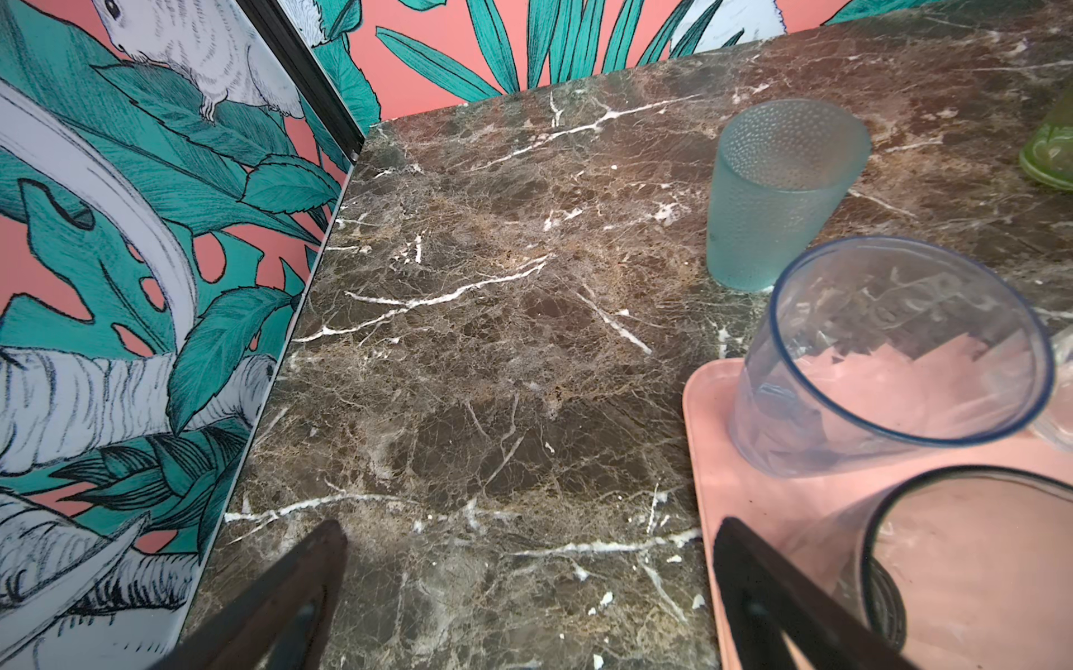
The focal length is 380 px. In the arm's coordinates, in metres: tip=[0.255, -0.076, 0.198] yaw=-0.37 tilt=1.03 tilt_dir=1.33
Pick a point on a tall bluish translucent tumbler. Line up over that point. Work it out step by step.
Tall bluish translucent tumbler: pixel (900, 359)
Spot straight below the gripper: (580, 559)
Gap right in the picture ≈ 0.165 m
Gap up in the picture ≈ 0.074 m
Picture right, in the arm's axes = (cos(yaw), sin(yaw)) = (cos(-0.37), sin(-0.37)) = (0.932, -0.362)
Picture up, in the arm's axes = (-sin(yaw), cos(yaw)) = (0.362, 0.932)
Move = gap right × picture right + gap up × picture up = 0.165 × (0.932, -0.362) + 0.074 × (0.362, 0.932) = (0.181, 0.009) m
Target = tip + move = (0.255, -0.076) + (0.181, 0.009) = (0.436, -0.067) m
Distance to move = √(0.181² + 0.009²) = 0.181 m
Lined up to begin with (within 0.02 m)? 0.181 ≥ 0.02, so no
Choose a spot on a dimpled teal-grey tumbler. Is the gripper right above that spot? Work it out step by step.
Dimpled teal-grey tumbler: pixel (795, 147)
Spot straight below the gripper: (580, 559)
Gap right in the picture ≈ 0.158 m
Gap up in the picture ≈ 0.199 m
Picture right, in the arm's axes = (cos(yaw), sin(yaw)) = (cos(-0.37), sin(-0.37)) = (0.932, -0.362)
Picture up, in the arm's axes = (-sin(yaw), cos(yaw)) = (0.362, 0.932)
Move = gap right × picture right + gap up × picture up = 0.158 × (0.932, -0.362) + 0.199 × (0.362, 0.932) = (0.219, 0.128) m
Target = tip + move = (0.255, -0.076) + (0.219, 0.128) = (0.474, 0.052) m
Distance to move = √(0.219² + 0.128²) = 0.254 m
Lined up (within 0.02 m)? 0.254 ≥ 0.02, so no
